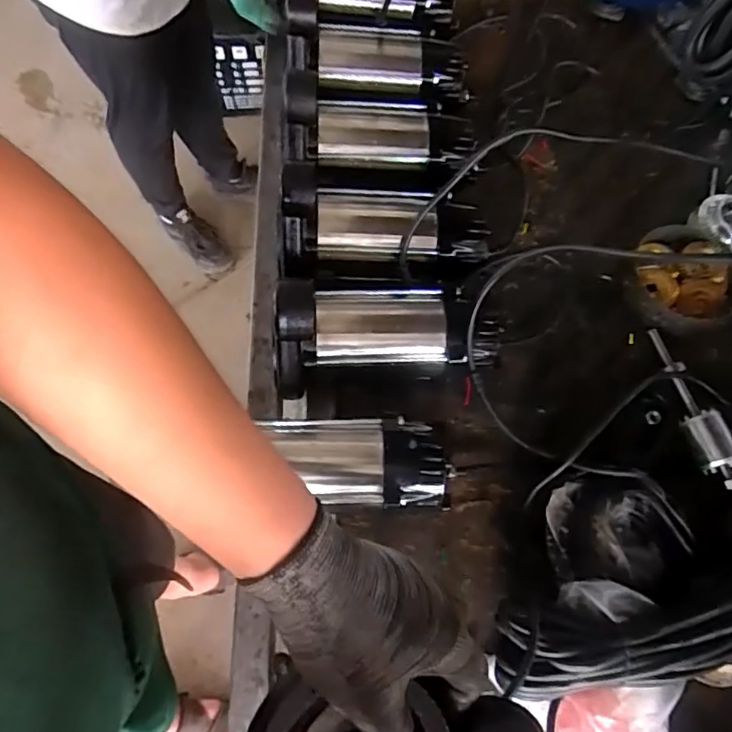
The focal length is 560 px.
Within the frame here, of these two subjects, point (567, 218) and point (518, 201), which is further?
point (567, 218)

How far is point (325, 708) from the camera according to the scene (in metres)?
0.327

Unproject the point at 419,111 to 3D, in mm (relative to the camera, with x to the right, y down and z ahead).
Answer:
(66, -313, 688)

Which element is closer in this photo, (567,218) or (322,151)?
(322,151)

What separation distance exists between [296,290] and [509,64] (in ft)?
1.890

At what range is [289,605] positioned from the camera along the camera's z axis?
0.895 ft

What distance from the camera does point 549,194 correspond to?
766mm

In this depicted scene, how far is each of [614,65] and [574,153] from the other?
16.9 cm

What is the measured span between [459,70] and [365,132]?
16.9 centimetres

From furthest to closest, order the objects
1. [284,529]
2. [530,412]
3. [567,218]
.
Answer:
1. [567,218]
2. [530,412]
3. [284,529]

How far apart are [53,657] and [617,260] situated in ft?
2.245

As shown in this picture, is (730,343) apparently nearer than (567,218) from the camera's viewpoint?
Yes

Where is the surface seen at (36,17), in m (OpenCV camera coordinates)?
(-1.175, -1.247, 2.036)

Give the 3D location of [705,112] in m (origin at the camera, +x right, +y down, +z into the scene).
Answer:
(0.485, -0.362, 0.791)

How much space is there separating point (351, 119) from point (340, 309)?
0.821ft

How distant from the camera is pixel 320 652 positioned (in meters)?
0.274

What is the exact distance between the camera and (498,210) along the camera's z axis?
69.2cm

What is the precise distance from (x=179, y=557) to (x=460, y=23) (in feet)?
3.714

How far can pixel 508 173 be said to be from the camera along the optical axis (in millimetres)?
715

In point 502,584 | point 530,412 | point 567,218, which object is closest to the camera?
point 502,584

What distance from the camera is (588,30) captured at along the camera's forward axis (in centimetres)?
84.2

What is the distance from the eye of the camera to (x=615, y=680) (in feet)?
1.518

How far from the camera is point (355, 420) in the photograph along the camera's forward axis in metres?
0.535
